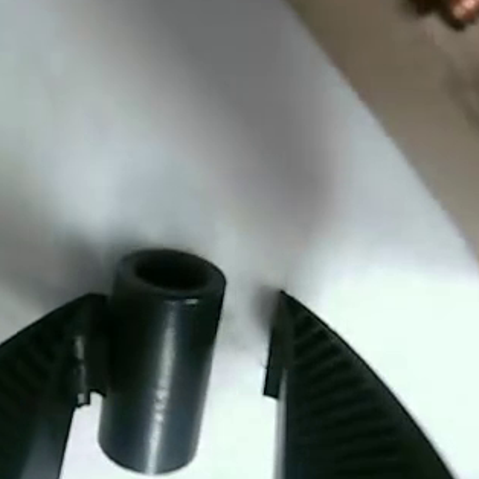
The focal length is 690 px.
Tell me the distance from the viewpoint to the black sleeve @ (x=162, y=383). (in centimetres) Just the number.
12.2
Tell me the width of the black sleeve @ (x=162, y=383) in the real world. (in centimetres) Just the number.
1.9
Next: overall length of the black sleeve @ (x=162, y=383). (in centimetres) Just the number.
4.3
